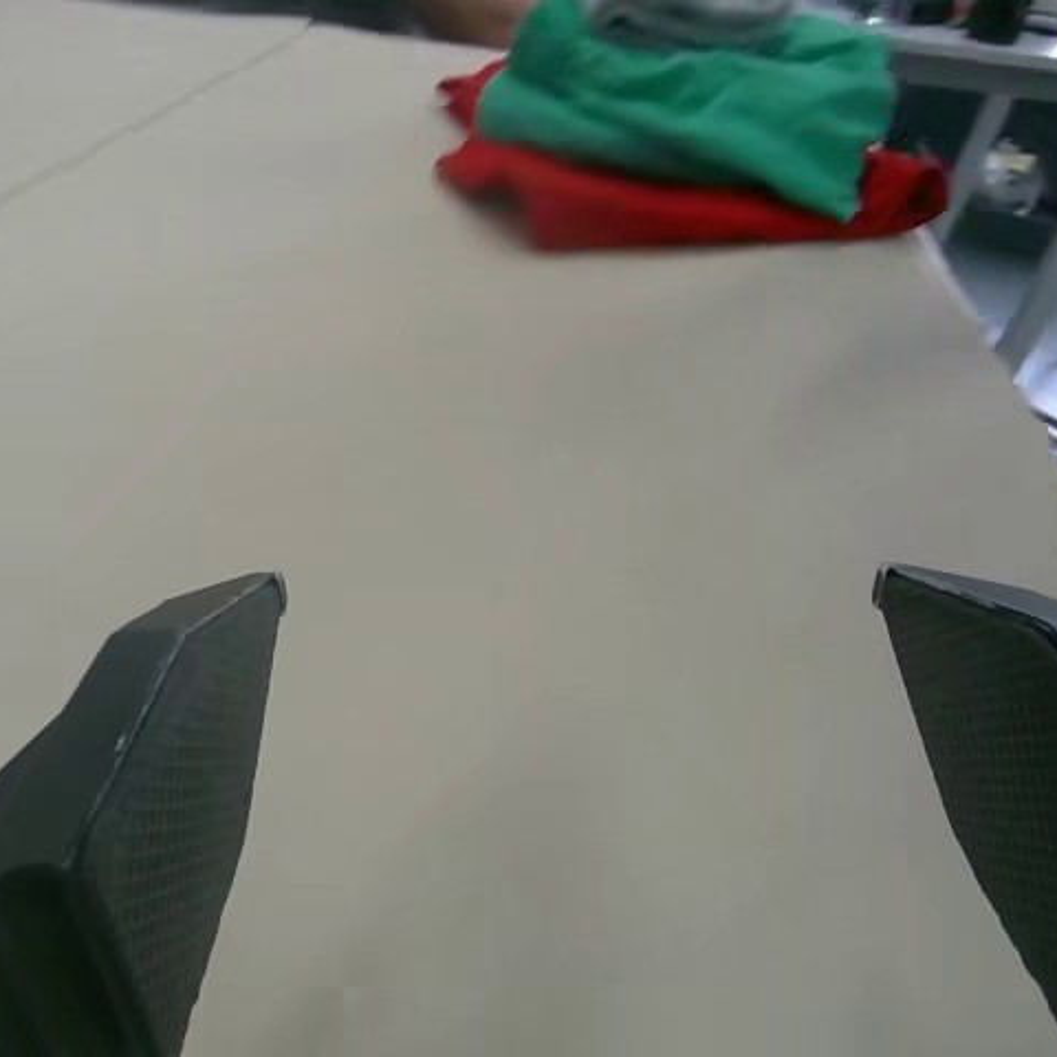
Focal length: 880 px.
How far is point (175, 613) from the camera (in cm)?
7.9
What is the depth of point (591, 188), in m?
0.36
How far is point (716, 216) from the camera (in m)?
0.36
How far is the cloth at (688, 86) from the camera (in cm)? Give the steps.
Real size ≈ 17.7 cm
Edge pixels: (513, 47), (885, 130)
Size in pixels = √((885 − 513)² + (130 − 47)²) = 381 px
Depth = focal length × real size / size in pixels = 880 × 17.7 / 381 = 40.9 cm
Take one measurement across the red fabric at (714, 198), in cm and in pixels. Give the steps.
Real size ≈ 19.9 cm
Edge pixels: (466, 143), (880, 236)
Size in pixels = √((880 − 466)² + (236 − 143)²) = 424 px
